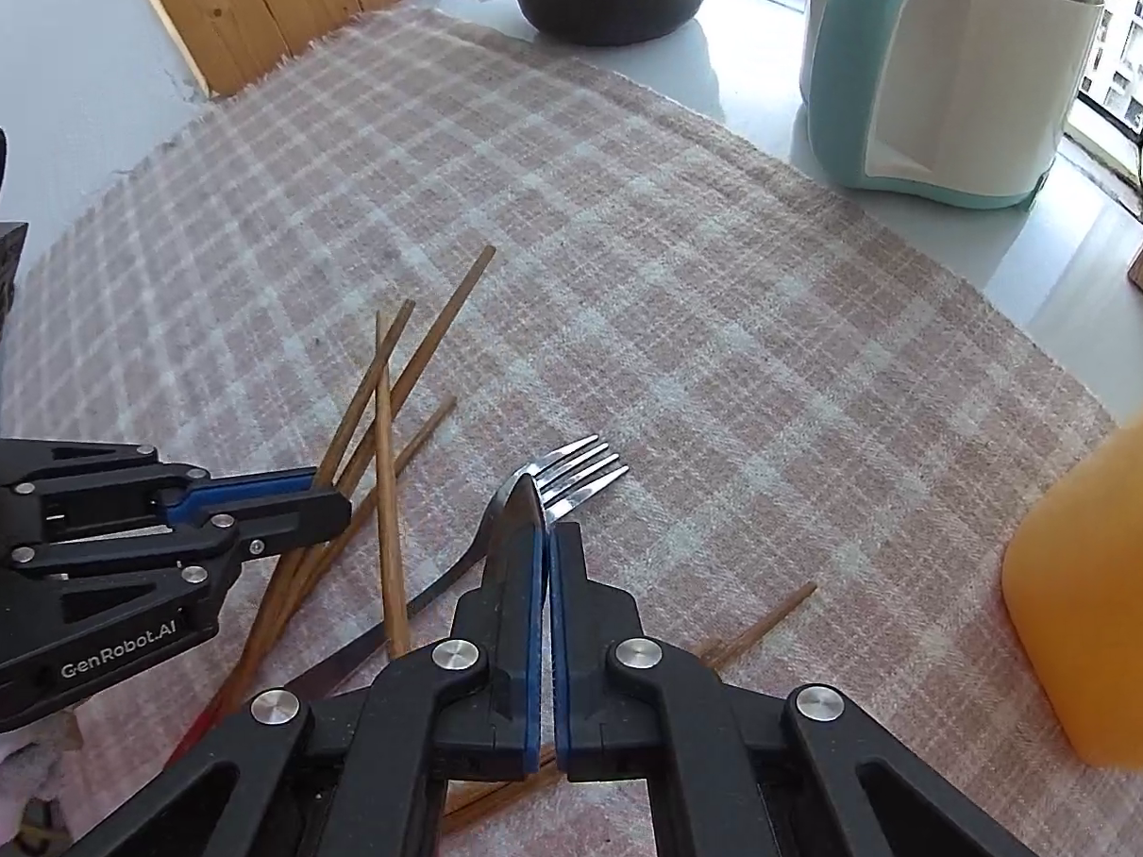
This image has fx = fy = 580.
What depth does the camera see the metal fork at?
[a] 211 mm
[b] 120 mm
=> a
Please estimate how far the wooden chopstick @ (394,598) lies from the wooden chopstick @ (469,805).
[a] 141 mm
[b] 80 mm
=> b
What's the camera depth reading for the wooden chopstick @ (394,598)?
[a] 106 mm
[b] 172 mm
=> b
